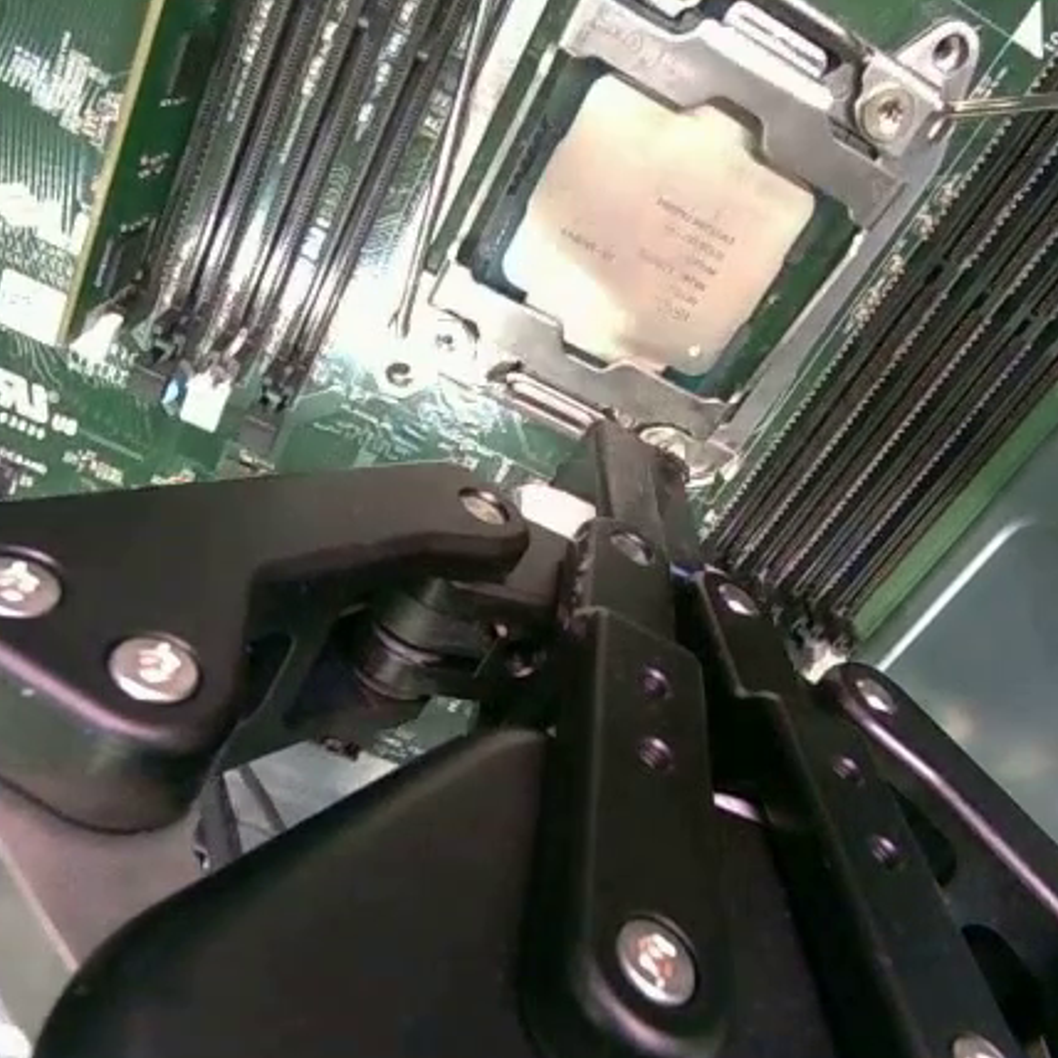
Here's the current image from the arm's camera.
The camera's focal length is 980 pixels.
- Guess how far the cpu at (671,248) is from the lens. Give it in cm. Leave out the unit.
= 17
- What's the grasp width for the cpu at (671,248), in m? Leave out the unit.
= 0.04
